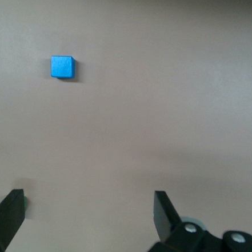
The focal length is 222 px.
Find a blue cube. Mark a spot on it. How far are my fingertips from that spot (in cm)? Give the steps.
Where the fingertips would meet: at (91, 196), depth ~ 16.4 cm
Blue cube: at (63, 67), depth ~ 51.7 cm
Ahead = object depth - fingertip depth = 51.7 - 16.4 = 35.3 cm
Right of the fingertips ~ -8.9 cm
Down from the fingertips ~ -17.3 cm
Straight-line distance = sqrt(ahead**2 + right**2 + down**2) = sqrt(35.3**2 + (-8.9)**2 + (-17.3)**2) = 40.3 cm
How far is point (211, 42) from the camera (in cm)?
55.4
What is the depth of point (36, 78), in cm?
56.9
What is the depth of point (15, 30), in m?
0.555
